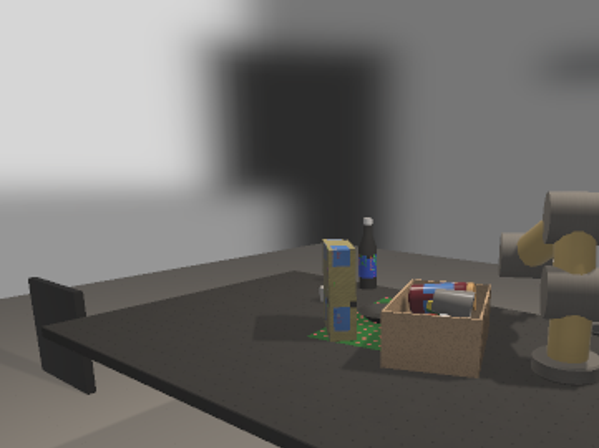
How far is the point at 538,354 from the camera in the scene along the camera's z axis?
3.056ft

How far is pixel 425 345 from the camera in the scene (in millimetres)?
954

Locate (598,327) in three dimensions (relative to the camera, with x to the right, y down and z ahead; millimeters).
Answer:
(751, 260, 1146)

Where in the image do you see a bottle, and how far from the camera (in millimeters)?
(367, 259), 1638 millimeters

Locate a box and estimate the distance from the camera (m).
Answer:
(339, 289), 1.152 m

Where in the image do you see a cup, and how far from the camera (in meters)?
[453, 302], 0.998 meters

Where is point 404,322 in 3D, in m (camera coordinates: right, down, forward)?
(0.208, 0.198, 0.968)

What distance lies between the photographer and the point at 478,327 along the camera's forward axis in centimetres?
90.6

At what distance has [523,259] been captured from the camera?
3.504ft

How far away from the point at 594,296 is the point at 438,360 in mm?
318

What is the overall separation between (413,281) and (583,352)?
46.3 cm

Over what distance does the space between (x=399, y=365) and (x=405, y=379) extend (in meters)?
0.05

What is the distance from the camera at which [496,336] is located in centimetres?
114.8

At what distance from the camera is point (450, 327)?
0.93 metres

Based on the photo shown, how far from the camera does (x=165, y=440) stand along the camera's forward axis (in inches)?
86.68

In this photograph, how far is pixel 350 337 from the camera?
1.17 m
